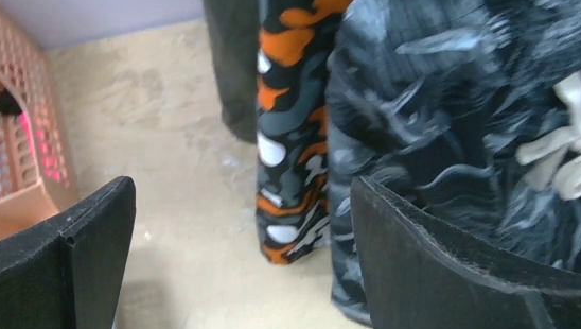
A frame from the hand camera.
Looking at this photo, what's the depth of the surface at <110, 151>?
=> approximately 62.0 cm
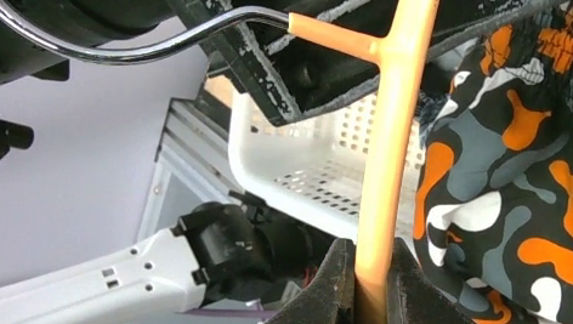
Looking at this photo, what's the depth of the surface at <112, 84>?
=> approximately 69.5 cm
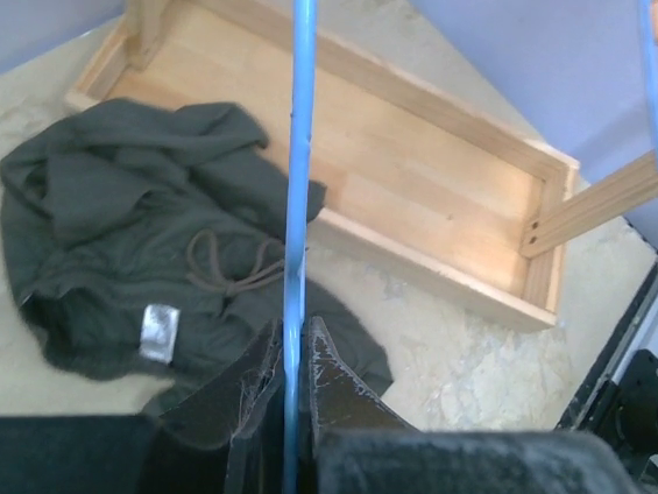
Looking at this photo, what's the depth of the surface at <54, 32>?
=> approximately 53.3 cm
